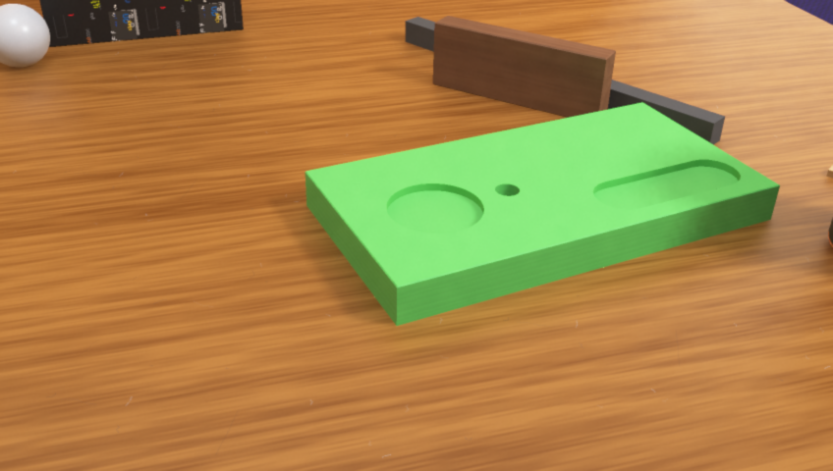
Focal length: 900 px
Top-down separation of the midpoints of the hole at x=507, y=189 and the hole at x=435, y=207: 0.041 m
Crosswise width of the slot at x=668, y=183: 0.029 m
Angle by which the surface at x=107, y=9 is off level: 90°
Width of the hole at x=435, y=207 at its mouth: 0.048 m
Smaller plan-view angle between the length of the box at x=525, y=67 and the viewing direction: 61°
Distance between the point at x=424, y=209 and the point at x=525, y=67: 0.175 m
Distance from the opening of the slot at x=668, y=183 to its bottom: 0.004 m
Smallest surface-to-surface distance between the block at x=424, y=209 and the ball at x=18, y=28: 0.267 m
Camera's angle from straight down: 58°
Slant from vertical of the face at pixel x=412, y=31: 0°
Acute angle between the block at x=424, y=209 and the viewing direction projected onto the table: 63°
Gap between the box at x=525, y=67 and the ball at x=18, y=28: 0.268 m
